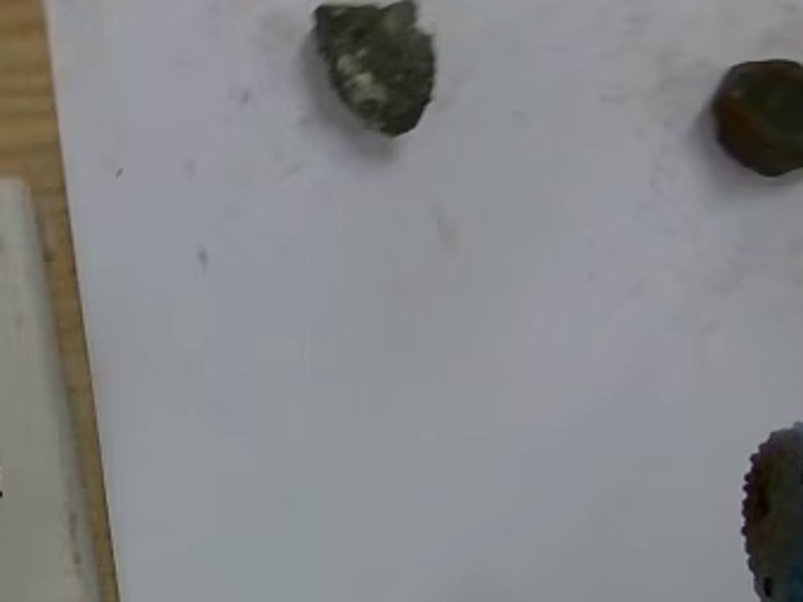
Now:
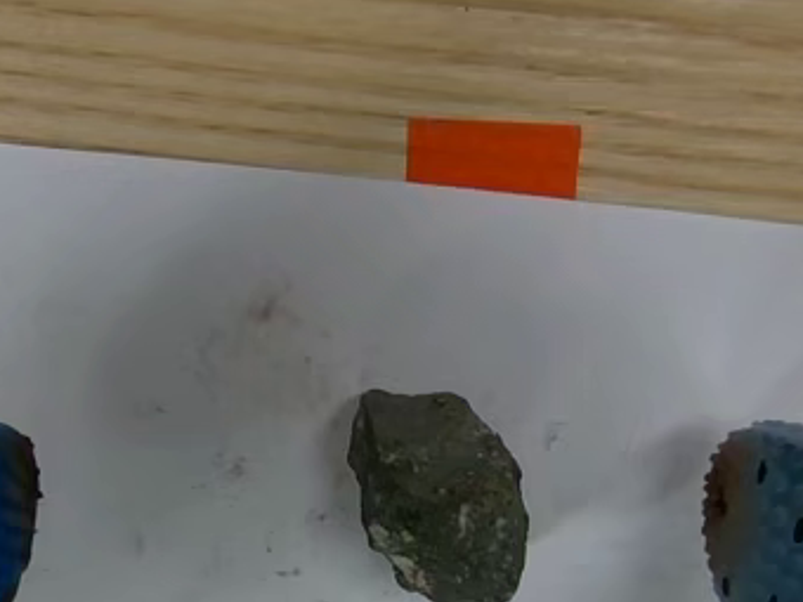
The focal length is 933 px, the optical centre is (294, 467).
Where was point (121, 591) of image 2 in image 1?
[183, 210]
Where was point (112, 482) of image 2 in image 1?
[166, 126]
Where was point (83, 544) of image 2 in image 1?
[152, 179]
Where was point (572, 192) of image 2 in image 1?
out of view
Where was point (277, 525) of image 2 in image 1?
[279, 133]
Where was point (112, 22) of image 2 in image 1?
out of view
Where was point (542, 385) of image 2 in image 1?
out of view
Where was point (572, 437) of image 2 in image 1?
[447, 29]
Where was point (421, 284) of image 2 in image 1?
out of view
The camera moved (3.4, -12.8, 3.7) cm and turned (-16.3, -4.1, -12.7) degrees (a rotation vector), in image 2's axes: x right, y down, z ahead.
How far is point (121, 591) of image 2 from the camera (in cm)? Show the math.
Same point in image 1: (183, 210)
Lens distortion: small
Without the rotation = (183, 210) rotated by (16.3, 4.1, 12.7) degrees = (339, -119)
Shift in y = -119 − 591 = -710 px
Pixels from centre = -119 − 467 = -586 px
Depth = (focal length × move down − pixels from centre × move ahead) ÷ shift = (933 × (-12.8) − (-586) × 3.7) ÷ (-710) = (-11942.4 − (-2168.2)) ÷ (-710) = -9774.2 ÷ (-710) = 13.8 cm
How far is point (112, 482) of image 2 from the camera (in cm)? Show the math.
Same point in image 1: (166, 126)
Lens distortion: small
Without the rotation = (166, 126) rotated by (16.3, 4.1, 12.7) degrees = (341, -232)
Shift in y = -232 − 482 = -714 px
Pixels from centre = -232 − 467 = -699 px
Depth = (focal length × move down − pixels from centre × move ahead) ÷ shift = (933 × (-12.8) − (-699) × 3.7) ÷ (-714) = (-11942.4 − (-2586.3)) ÷ (-714) = -9356.1 ÷ (-714) = 13.1 cm
